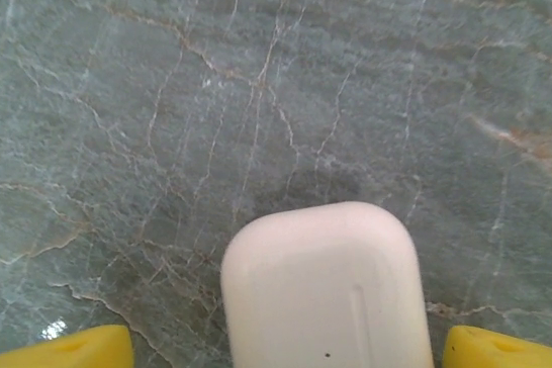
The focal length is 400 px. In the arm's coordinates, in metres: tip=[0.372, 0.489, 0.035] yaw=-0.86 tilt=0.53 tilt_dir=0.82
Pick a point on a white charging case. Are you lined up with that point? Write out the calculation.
White charging case: pixel (328, 320)
Going straight down, the gripper lands at: (287, 343)
Error right in the picture ~ 0.009 m
Error up in the picture ~ 0.008 m
Picture right, in the arm's axes = (cos(yaw), sin(yaw)) = (cos(-0.86), sin(-0.86)) = (0.652, -0.758)
Picture up, in the arm's axes = (-sin(yaw), cos(yaw)) = (0.758, 0.652)
Move = error right * picture right + error up * picture up = 0.009 * (0.652, -0.758) + 0.008 * (0.758, 0.652) = (0.012, -0.002) m
New position = tip + move = (0.372, 0.489) + (0.012, -0.002) = (0.384, 0.487) m
Length of the move = sqrt(0.012**2 + (-0.002)**2) = 0.012 m
Lined up (within 0.02 m)? 0.012 < 0.02, so yes
